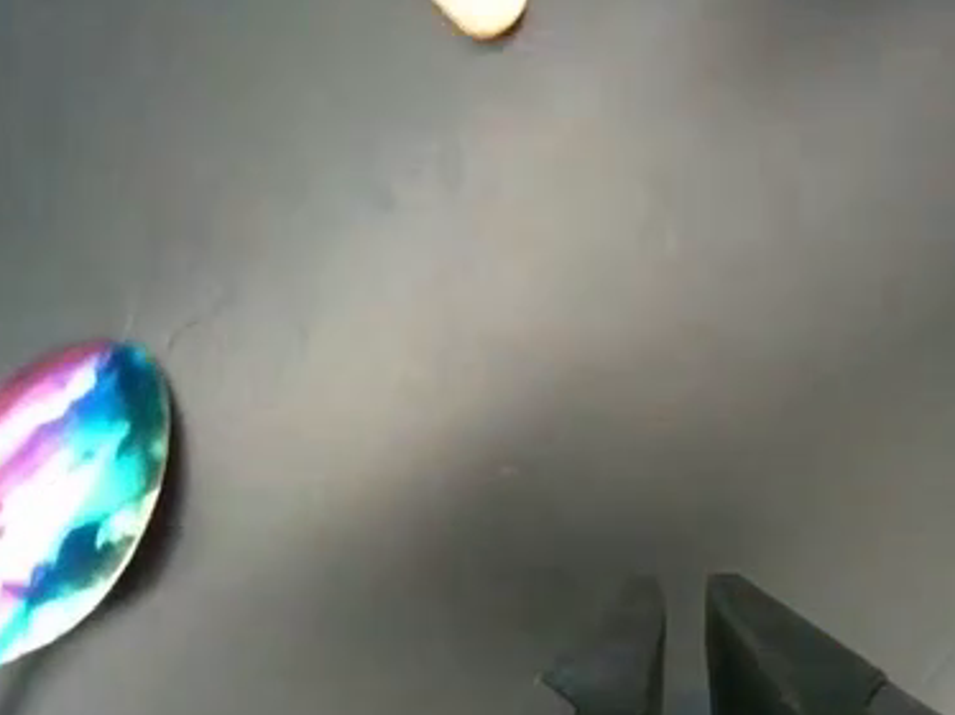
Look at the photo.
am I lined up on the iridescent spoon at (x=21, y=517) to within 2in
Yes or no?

no

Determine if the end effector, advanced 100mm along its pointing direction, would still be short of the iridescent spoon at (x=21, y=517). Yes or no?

no

